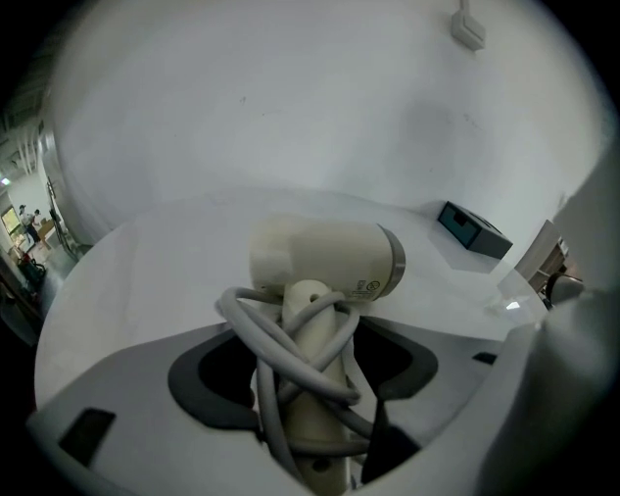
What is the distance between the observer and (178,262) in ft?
0.574

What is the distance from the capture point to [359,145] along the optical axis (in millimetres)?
297

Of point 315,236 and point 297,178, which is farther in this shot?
point 297,178

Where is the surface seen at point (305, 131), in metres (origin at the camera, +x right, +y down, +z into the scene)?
(-0.012, -0.268, 0.289)

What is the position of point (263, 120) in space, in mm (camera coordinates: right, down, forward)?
(-108, -300, 274)

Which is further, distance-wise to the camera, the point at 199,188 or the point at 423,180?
the point at 199,188

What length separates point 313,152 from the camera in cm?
31.8

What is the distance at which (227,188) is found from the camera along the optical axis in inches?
15.16

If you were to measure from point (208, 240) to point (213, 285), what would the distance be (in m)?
0.100

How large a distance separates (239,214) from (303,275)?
25.3 centimetres

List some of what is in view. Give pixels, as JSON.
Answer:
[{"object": "handle", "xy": [312, 421]}]

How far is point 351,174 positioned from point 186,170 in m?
0.491

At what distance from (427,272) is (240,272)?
274 millimetres

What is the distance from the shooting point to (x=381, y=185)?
13.83 inches

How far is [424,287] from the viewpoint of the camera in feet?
0.567

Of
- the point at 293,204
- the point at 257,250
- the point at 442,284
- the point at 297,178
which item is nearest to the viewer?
the point at 257,250

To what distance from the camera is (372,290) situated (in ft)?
0.322

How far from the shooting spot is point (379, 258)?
0.298 ft
